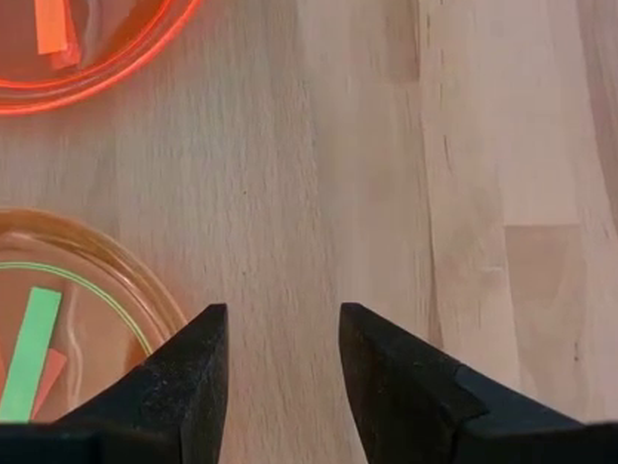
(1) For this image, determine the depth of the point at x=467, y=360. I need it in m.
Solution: 0.310 m.
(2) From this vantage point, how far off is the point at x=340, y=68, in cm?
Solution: 34.9 cm.
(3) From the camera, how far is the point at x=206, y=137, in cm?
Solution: 17.5 cm.
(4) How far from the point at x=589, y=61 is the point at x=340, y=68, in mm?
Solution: 168 mm.
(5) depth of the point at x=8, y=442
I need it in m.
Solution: 0.032 m.
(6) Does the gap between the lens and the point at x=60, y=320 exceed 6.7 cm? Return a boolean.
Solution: True
